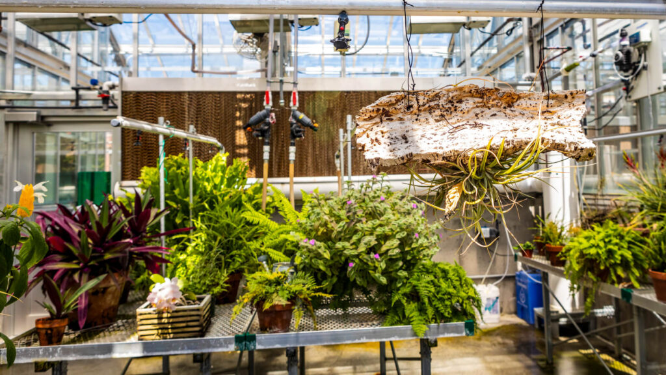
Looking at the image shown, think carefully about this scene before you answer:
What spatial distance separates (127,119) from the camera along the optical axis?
1.60 m

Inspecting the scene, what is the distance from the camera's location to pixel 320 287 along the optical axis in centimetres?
175

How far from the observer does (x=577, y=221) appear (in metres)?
3.09

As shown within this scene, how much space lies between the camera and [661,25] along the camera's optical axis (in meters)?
2.80

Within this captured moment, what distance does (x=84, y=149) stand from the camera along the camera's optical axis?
3.93 meters

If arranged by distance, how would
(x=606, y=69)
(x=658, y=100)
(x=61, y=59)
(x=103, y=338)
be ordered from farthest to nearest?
(x=61, y=59) > (x=606, y=69) > (x=658, y=100) > (x=103, y=338)

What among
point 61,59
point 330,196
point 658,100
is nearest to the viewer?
point 330,196

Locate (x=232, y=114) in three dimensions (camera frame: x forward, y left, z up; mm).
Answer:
(3594, 1016, 733)

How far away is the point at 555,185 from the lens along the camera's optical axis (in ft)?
12.5

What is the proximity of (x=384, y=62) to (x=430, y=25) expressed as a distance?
2.10ft

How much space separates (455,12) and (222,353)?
11.8ft

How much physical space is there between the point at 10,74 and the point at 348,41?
4193 millimetres

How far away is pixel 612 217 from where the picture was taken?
2859 millimetres

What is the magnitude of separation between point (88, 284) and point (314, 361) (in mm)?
2206

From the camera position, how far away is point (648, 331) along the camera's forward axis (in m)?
2.91

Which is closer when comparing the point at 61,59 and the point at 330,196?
the point at 330,196

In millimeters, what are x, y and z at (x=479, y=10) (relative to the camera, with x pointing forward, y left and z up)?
(1059, -435, 526)

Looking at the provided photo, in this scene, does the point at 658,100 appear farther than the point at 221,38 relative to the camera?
No

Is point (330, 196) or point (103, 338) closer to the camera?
point (103, 338)

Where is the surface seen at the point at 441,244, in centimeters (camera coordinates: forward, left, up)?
(393, -120, -63)

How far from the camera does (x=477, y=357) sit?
3133 millimetres

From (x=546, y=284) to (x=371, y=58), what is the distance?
9.31 ft

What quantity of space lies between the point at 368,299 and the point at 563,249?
1.53 metres
